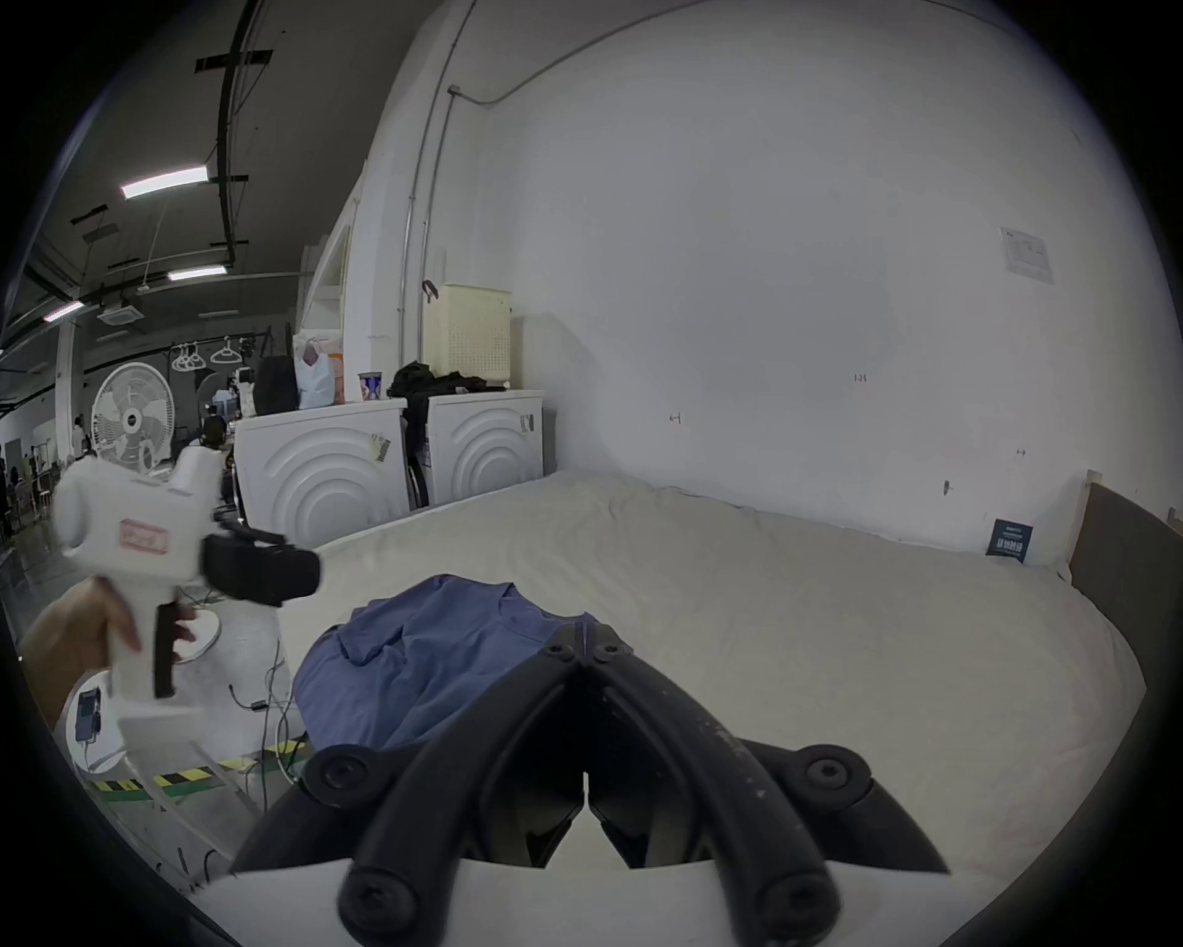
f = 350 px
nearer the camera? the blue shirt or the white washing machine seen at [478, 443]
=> the blue shirt
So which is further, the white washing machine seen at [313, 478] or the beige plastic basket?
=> the beige plastic basket
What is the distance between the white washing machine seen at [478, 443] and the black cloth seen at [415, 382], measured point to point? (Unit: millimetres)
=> roughly 378 millimetres
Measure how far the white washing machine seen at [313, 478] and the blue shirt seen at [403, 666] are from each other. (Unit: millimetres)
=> roughly 767 millimetres
